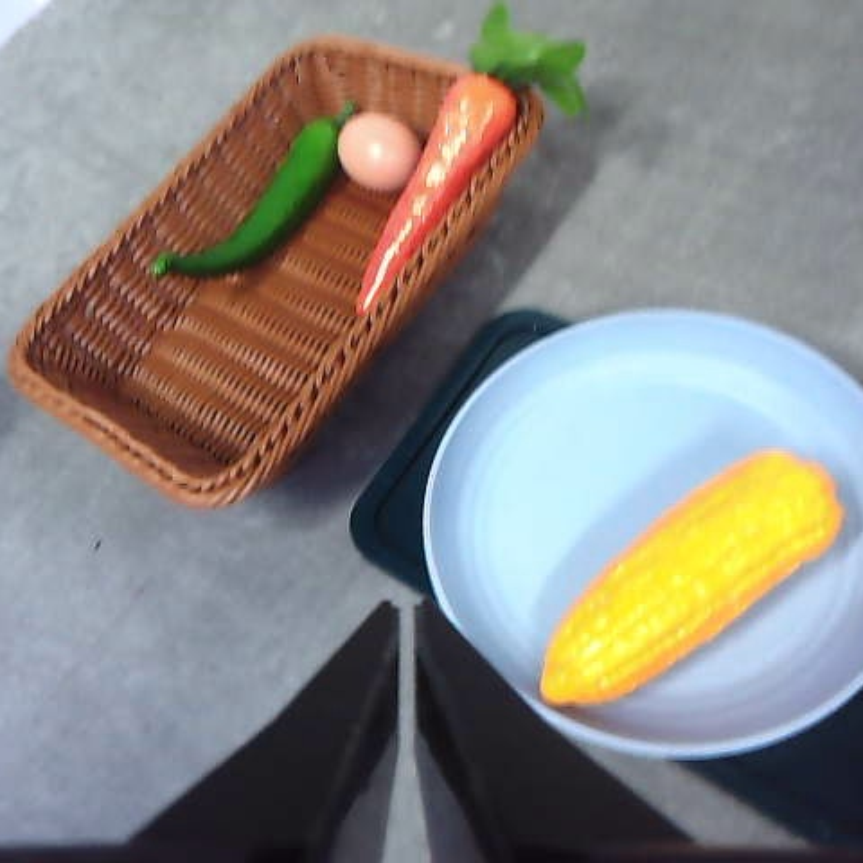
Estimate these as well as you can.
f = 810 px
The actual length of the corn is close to 13.8 cm.
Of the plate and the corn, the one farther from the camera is the plate.
